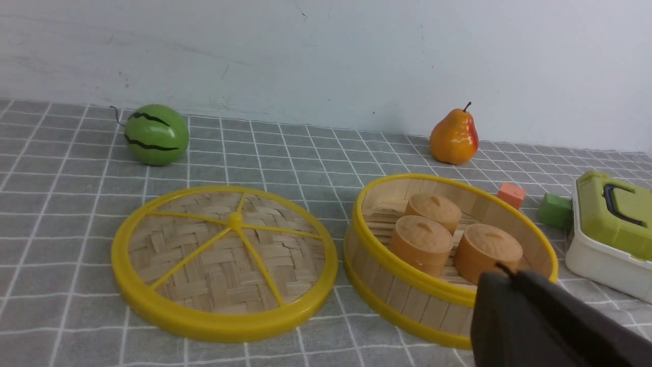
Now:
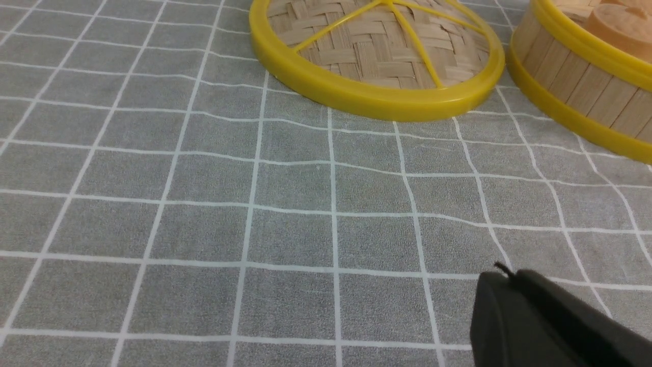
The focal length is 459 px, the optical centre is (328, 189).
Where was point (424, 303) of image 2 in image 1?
out of view
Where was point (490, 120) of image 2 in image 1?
[328, 324]
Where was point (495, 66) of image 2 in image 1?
[329, 273]
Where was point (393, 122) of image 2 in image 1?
[244, 344]
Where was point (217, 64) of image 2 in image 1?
[81, 306]
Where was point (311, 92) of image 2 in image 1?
[168, 328]
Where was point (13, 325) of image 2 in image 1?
out of view
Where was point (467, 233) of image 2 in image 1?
out of view
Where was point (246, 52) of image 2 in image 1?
[109, 287]
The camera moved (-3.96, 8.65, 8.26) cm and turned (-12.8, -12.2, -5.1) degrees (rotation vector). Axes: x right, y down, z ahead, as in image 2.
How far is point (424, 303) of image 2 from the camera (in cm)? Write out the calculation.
In image 1: out of view, so can't triangulate
Estimated depth ≈ 23.5 cm
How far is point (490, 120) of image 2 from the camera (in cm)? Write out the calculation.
In image 1: (328, 324)
Lens distortion: small
With the camera's turn undone = (328, 324) rotated by (12.8, 12.2, 5.1) degrees = (418, 223)
Parallax in y = 223 - 120 = 103 px
Pixels from centre = 223 - 189 = 34 px
Depth = (focal length · move down - pixels from centre · move ahead) / parallax = (459 · 8.65 - 34 · 8.26) / 103 = (3970.35 - 280.84) / 103 = 3689.51 / 103 = 35.8 cm
